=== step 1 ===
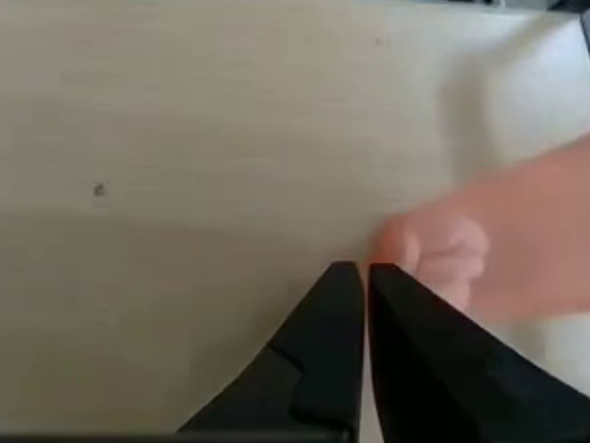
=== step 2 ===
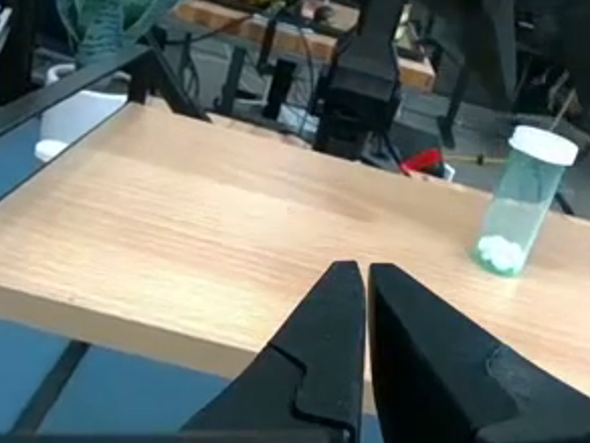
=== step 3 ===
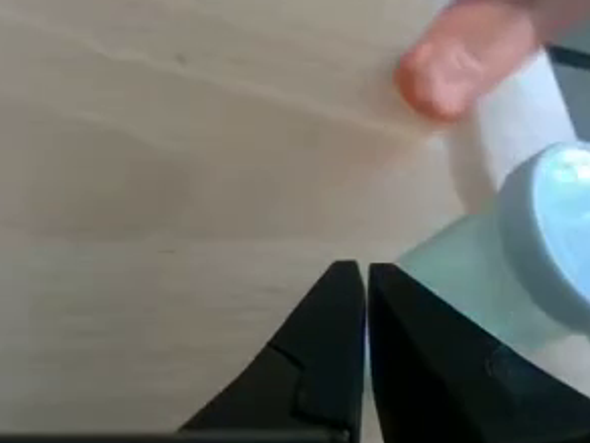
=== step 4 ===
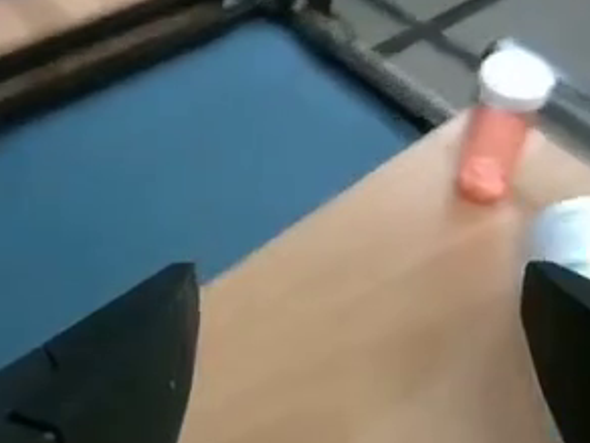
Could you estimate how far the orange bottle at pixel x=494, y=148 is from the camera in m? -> roughly 0.252 m
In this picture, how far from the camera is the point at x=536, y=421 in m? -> roughly 0.218 m
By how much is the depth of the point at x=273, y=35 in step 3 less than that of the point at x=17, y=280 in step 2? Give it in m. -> 0.044 m
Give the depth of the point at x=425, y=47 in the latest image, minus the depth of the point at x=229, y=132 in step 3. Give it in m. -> 1.842 m
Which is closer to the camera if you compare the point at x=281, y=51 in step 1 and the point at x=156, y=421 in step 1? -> the point at x=156, y=421 in step 1
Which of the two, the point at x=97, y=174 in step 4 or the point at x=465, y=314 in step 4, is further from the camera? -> the point at x=97, y=174 in step 4
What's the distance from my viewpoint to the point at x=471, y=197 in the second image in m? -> roughly 0.367 m
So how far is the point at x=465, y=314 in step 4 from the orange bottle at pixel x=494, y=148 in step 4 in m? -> roughly 0.065 m
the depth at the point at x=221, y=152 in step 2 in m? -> roughly 0.334 m
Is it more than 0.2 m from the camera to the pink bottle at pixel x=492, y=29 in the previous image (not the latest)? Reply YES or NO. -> NO
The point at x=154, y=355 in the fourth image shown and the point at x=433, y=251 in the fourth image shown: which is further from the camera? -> the point at x=433, y=251 in the fourth image shown
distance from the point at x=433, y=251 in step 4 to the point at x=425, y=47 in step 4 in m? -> roughly 1.845 m
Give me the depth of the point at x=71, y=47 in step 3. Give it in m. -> roughly 0.134 m
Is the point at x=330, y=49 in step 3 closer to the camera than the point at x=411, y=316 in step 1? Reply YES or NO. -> NO
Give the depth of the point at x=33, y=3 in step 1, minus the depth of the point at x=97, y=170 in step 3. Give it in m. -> -0.023 m
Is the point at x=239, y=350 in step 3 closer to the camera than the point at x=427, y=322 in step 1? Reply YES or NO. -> NO
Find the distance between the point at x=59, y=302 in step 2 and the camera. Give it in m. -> roughly 0.199 m
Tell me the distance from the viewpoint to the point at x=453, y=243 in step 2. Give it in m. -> roughly 0.305 m
